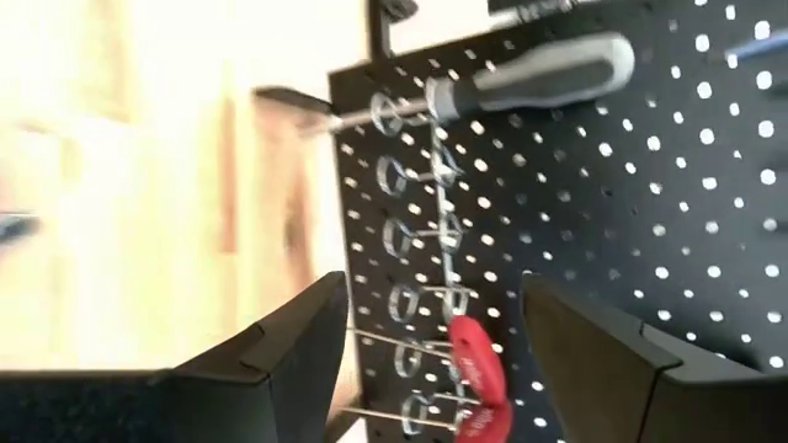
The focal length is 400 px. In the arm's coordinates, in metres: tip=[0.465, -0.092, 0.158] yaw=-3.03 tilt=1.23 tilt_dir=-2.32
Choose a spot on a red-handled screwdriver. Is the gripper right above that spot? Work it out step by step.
Red-handled screwdriver: pixel (477, 361)
Spot straight below the gripper: (93, 309)
Error right in the picture: about 0.132 m
Error up in the picture: about -0.022 m
Picture right, in the arm's axes = (cos(yaw), sin(yaw)) = (cos(-3.03), sin(-3.03)) = (-0.994, -0.111)
Picture up, in the arm's axes = (-sin(yaw), cos(yaw)) = (0.111, -0.994)
Move = error right * picture right + error up * picture up = 0.132 * (-0.994, -0.111) + (-0.022) * (0.111, -0.994) = (-0.134, 0.007) m
New position = tip + move = (0.465, -0.092) + (-0.134, 0.007) = (0.331, -0.085) m
Distance to move = sqrt((-0.134)^2 + 0.007^2) = 0.134 m
Lined up (within 0.02 m)? 0.134 >= 0.02, so no
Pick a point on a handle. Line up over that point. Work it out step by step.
Handle: pixel (570, 71)
Spot straight below the gripper: (93, 309)
Error right in the picture: about 0.081 m
Error up in the picture: about 0.116 m
Picture right, in the arm's axes = (cos(yaw), sin(yaw)) = (cos(-3.03), sin(-3.03)) = (-0.994, -0.111)
Picture up, in the arm's axes = (-sin(yaw), cos(yaw)) = (0.111, -0.994)
Move = error right * picture right + error up * picture up = 0.081 * (-0.994, -0.111) + 0.116 * (0.111, -0.994) = (-0.068, -0.124) m
New position = tip + move = (0.465, -0.092) + (-0.068, -0.124) = (0.397, -0.216) m
Distance to move = sqrt((-0.068)^2 + (-0.124)^2) = 0.141 m
Lined up before moving (within 0.02 m)? 0.141 >= 0.02, so no
